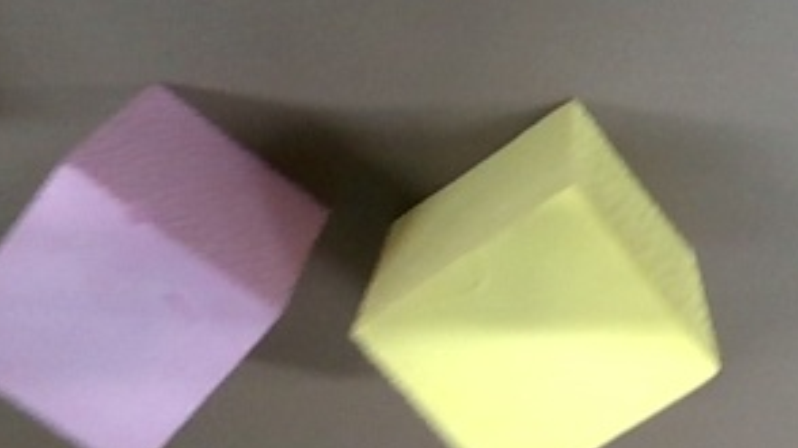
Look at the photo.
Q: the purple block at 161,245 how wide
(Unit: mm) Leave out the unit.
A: 59
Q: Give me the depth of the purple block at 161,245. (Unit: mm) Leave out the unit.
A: 237
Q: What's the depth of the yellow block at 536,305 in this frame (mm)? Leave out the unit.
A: 236
